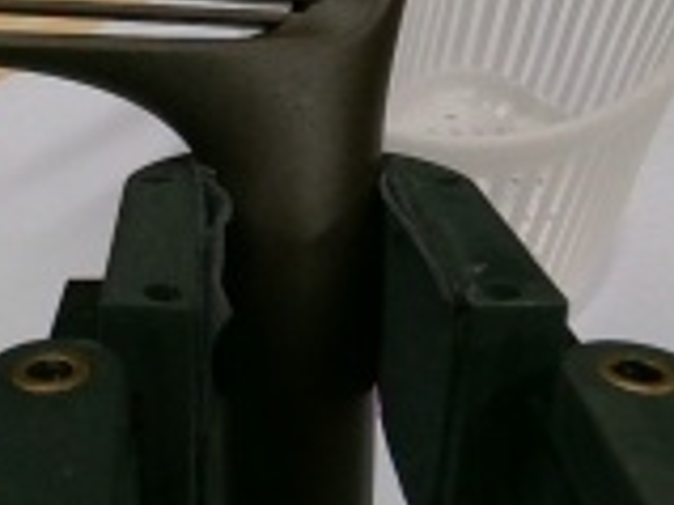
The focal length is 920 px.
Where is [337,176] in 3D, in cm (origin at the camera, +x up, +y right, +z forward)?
(0.8, 0.0, 9.9)

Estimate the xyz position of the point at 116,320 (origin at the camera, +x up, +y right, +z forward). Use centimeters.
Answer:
(-0.6, -1.8, 7.5)

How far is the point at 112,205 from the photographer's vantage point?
0.31 meters

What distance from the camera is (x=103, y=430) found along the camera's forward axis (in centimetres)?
6.4

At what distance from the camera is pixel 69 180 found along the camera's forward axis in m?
0.31

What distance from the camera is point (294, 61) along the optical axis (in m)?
0.10

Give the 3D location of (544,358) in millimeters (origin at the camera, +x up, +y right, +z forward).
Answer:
(-9, 17, 80)

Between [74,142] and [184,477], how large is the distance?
266 millimetres

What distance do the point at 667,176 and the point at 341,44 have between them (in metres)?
0.27

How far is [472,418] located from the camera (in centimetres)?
8.0

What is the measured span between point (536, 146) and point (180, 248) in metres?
0.14

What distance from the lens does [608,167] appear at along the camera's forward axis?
0.23 meters

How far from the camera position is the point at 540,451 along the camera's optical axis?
80 millimetres

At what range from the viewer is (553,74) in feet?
1.06

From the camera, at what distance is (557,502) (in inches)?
3.03

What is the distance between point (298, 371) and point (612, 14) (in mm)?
232
